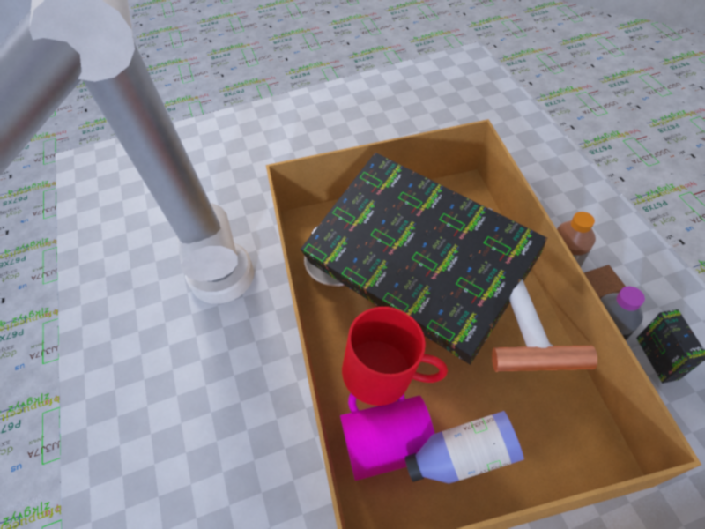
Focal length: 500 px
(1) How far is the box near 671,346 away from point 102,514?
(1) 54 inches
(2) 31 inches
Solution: 2
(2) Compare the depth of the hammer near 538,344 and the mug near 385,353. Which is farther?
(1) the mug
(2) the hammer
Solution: 1
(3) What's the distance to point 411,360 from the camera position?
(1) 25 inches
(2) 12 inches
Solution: 1
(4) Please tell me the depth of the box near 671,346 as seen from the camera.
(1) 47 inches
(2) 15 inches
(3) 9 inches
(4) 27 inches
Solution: 4
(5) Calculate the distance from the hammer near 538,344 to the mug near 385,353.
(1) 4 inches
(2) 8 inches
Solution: 2
